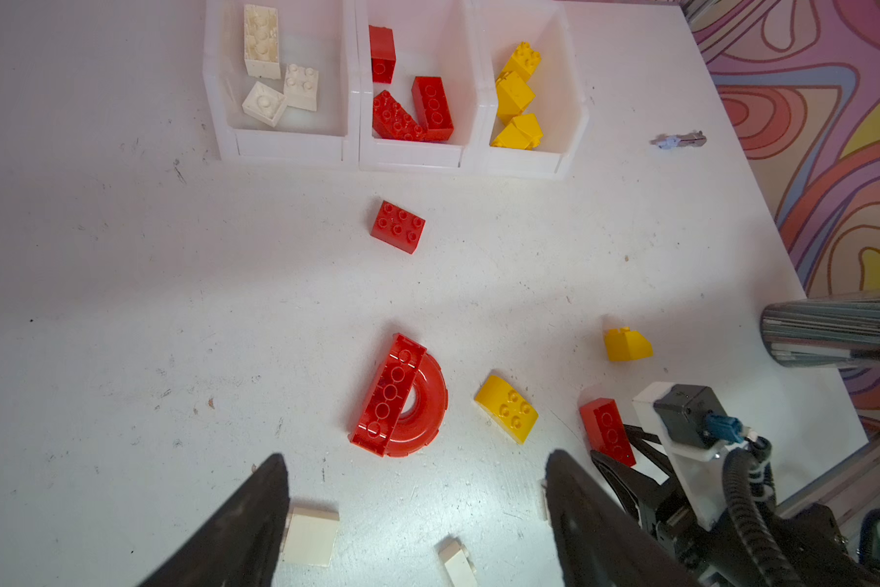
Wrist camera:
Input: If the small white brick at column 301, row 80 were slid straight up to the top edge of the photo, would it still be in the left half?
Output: Yes.
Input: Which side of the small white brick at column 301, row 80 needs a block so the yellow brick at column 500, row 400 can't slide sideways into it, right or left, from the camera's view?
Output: Right.
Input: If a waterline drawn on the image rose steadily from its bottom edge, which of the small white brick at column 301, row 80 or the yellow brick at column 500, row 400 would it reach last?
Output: The small white brick.
